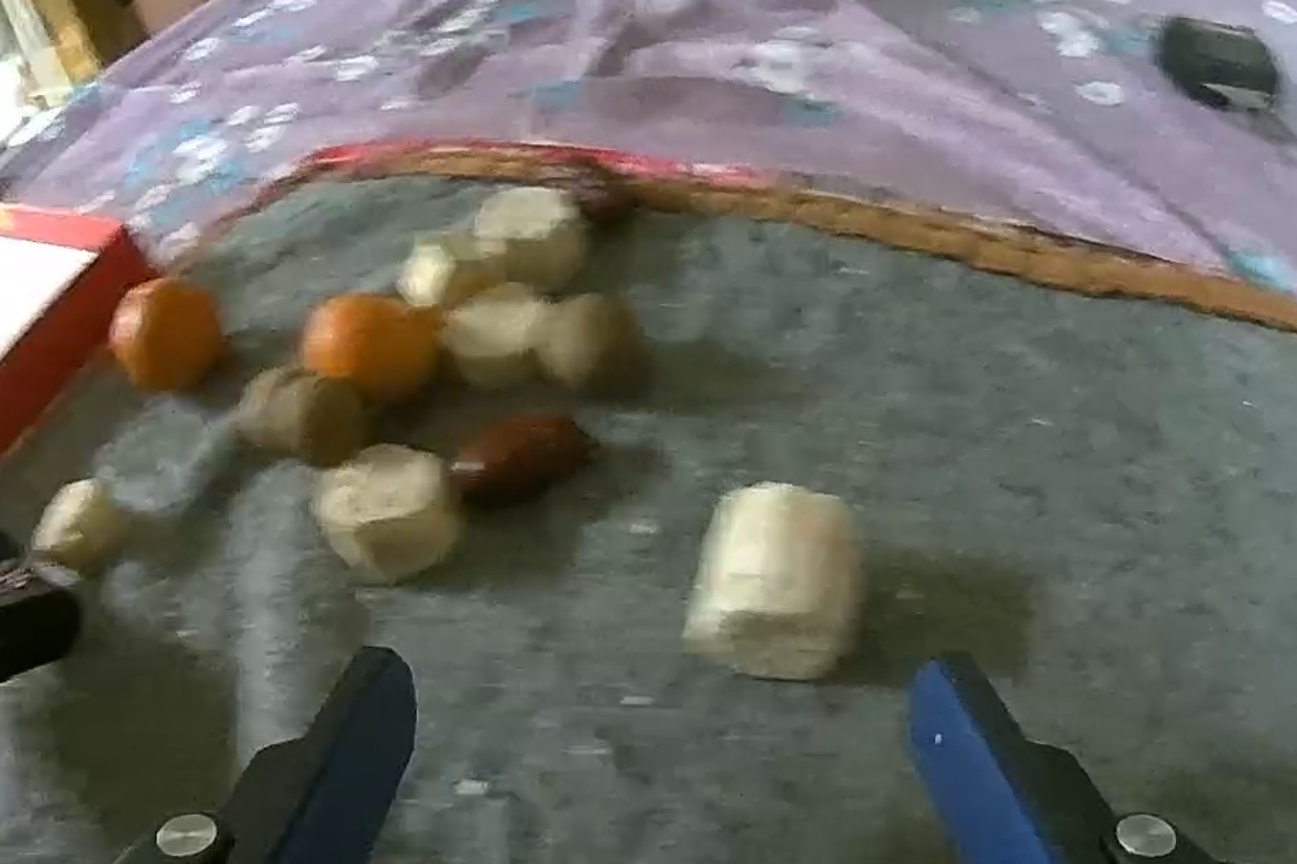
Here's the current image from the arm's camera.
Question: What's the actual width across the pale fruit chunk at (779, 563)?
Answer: Approx. 2.9 cm.

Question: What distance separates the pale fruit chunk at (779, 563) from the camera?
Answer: Approx. 14.5 cm.

